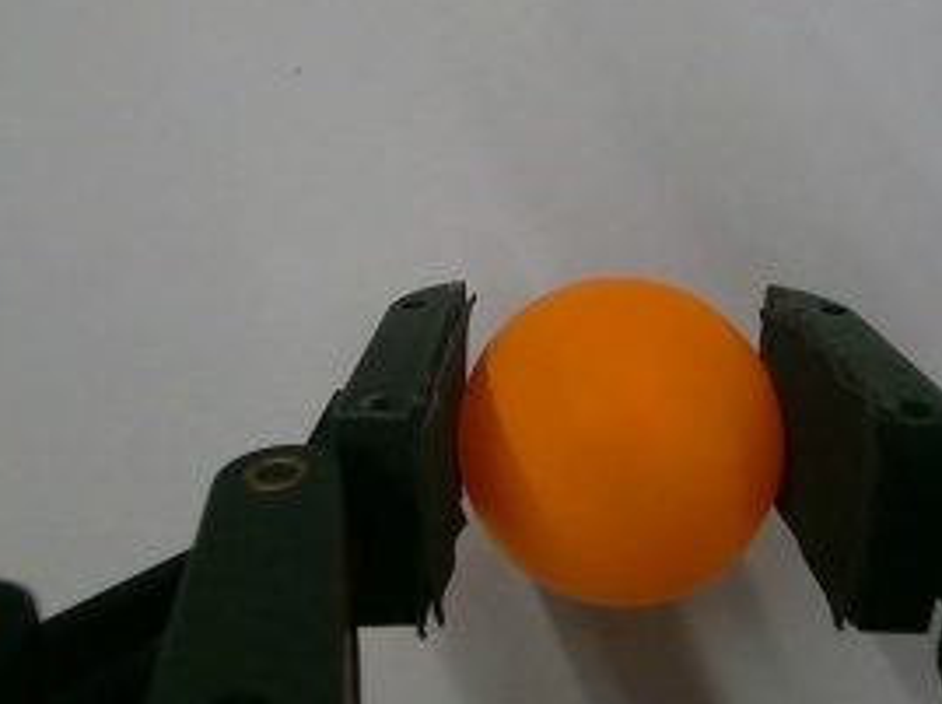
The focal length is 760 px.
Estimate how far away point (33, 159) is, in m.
0.154
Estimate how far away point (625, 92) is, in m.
0.155
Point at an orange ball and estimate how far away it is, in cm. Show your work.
Position in the image: (618, 429)
Edge pixels: (621, 278), (621, 604)
Apparent span = 604 - 278 = 326 px
Physical span: about 3.5 cm
Distance = focal length * physical span / apparent span = 760 * 3.5 / 326 = 8.2 cm
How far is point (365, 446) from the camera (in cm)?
7.1
